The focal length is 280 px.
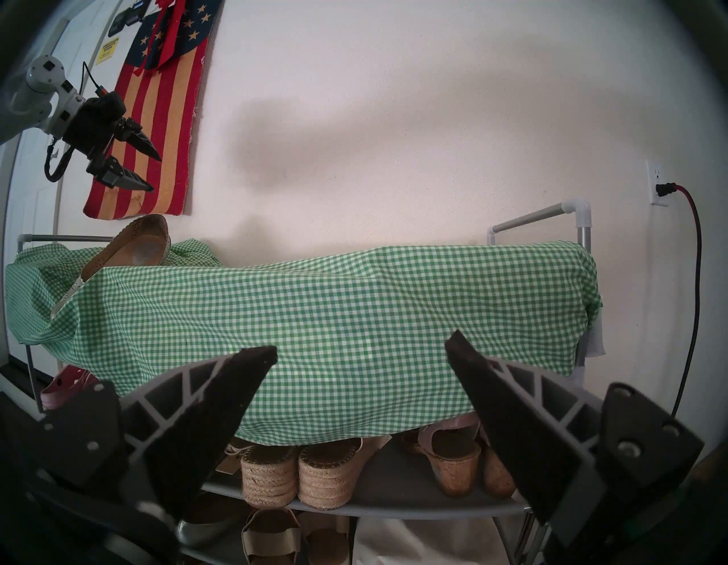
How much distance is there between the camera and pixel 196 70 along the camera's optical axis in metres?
0.615

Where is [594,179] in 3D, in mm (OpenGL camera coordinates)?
(512, 212, -523)

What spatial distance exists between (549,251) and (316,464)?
321mm

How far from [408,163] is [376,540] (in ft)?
2.155

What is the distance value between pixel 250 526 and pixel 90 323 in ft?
1.142

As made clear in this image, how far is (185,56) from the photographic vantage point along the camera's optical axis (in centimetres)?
62.0

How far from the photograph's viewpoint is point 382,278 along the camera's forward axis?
0.232 metres

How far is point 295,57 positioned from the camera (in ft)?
1.938

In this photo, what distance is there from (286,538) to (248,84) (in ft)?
2.931

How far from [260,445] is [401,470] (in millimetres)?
185

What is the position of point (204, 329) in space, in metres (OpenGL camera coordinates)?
(-0.145, -0.048, -0.246)

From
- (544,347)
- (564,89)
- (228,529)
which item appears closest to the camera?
(544,347)

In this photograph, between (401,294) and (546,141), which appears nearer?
(401,294)

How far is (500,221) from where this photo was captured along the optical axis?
0.549 m

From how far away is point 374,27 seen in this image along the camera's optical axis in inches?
22.43

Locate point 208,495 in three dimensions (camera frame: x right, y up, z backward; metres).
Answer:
(-0.286, -0.409, -0.440)

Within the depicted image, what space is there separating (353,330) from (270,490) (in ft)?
0.712

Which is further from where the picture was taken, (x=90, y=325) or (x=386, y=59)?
(x=386, y=59)

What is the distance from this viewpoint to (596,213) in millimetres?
524

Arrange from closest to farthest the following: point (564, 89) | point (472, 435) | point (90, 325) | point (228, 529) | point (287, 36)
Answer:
point (90, 325) < point (472, 435) < point (228, 529) < point (564, 89) < point (287, 36)

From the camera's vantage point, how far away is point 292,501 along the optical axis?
284 millimetres

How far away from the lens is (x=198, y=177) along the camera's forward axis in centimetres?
62.0
